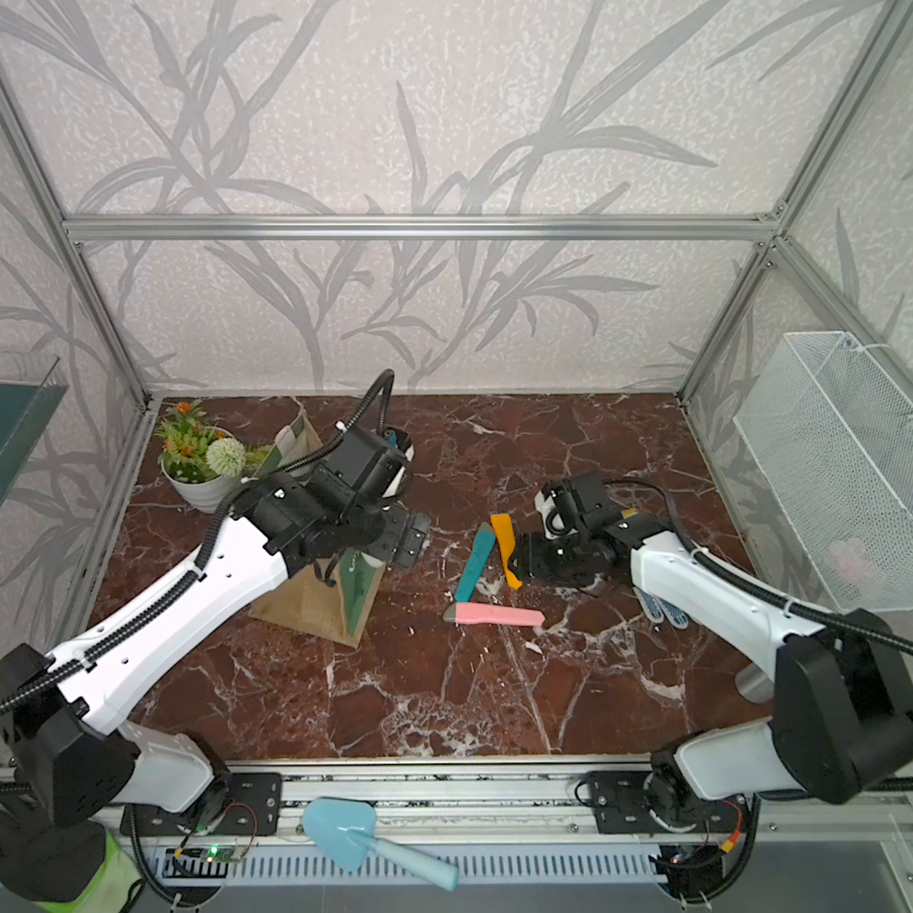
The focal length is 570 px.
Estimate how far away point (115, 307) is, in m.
1.093
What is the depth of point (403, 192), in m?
0.937
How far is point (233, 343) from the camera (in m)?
1.168
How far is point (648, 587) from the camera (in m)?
0.602
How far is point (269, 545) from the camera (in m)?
0.475
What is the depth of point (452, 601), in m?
0.930
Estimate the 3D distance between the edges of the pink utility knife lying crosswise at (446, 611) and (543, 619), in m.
0.154
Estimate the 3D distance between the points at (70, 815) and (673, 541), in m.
0.592
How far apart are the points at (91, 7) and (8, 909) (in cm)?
112.4
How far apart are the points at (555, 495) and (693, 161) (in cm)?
59.8
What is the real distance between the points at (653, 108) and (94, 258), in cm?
93.9
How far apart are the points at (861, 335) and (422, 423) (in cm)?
71.1
